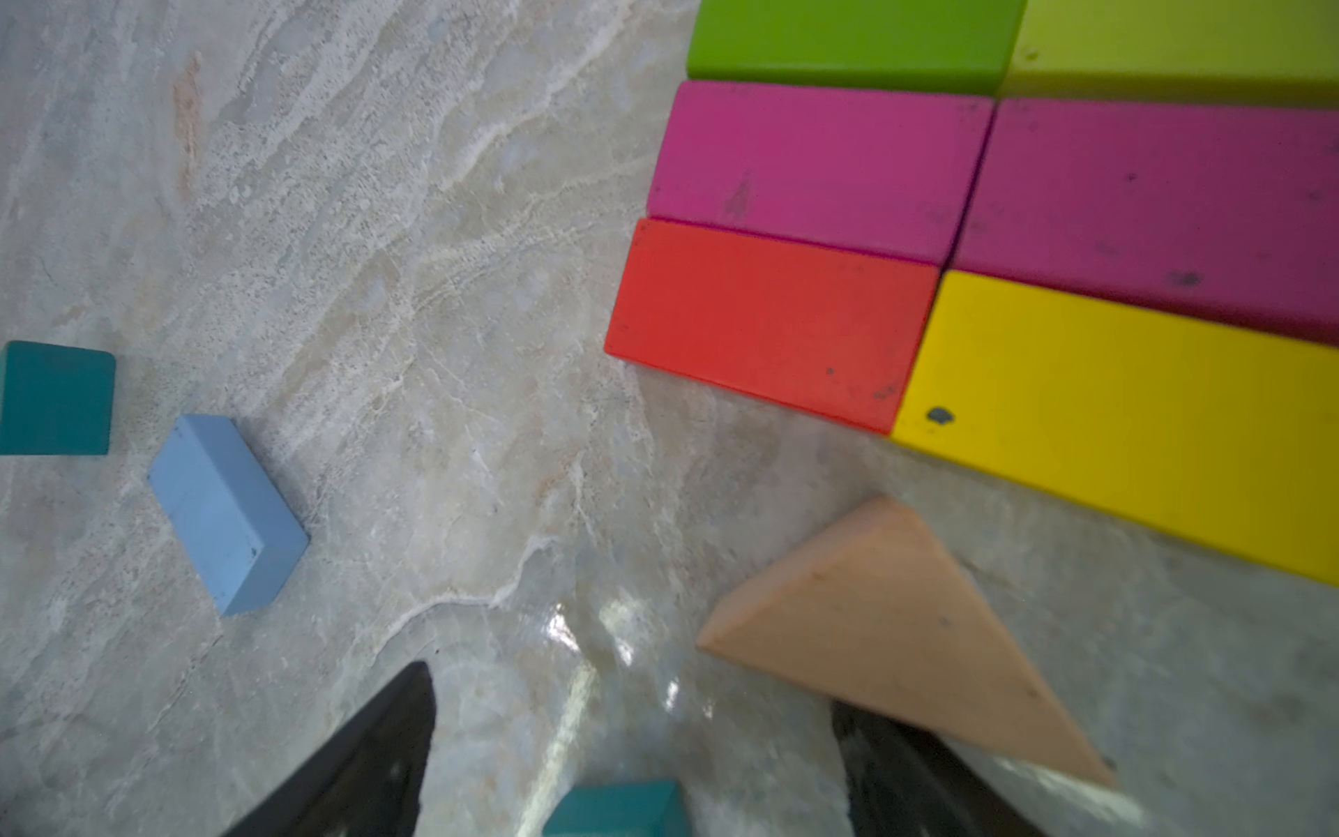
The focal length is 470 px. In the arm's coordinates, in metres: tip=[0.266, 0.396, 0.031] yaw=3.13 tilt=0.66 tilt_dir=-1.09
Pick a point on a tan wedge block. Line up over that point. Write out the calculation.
Tan wedge block: at (891, 622)
Spot straight below the gripper: (668, 654)
Error right in the picture ≈ 0.044 m
Error up in the picture ≈ 0.020 m
Picture right, in the arm's axes = (cos(yaw), sin(yaw)) = (cos(3.13), sin(3.13)) = (-1.000, 0.012)
Picture up, in the arm's axes = (-sin(yaw), cos(yaw)) = (-0.012, -1.000)
Move = error right × picture right + error up × picture up = 0.044 × (-1.000, 0.012) + 0.020 × (-0.012, -1.000) = (-0.044, -0.019) m
Goal = tip + move = (0.266, 0.396) + (-0.044, -0.019) = (0.222, 0.377) m
Distance to move = √((-0.044)² + (-0.019)²) = 0.048 m
Lined up to begin with (within 0.02 m)? 0.048 ≥ 0.02, so no
